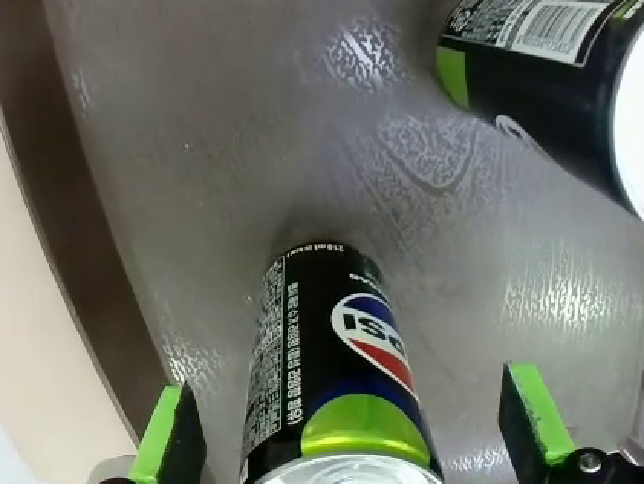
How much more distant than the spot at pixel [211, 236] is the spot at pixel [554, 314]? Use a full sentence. With the spot at pixel [211, 236] set to zero depth, the spot at pixel [554, 314] sits at 3.4 centimetres.
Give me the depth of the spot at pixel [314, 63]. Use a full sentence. The spot at pixel [314, 63] lies at roughly 19.3 centimetres from the camera.
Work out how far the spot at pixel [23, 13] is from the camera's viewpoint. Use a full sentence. The distance between the lens and the spot at pixel [23, 13] is 16.6 centimetres.
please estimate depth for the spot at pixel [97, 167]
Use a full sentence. Seen from the camera, the spot at pixel [97, 167] lies at a depth of 20.1 centimetres.
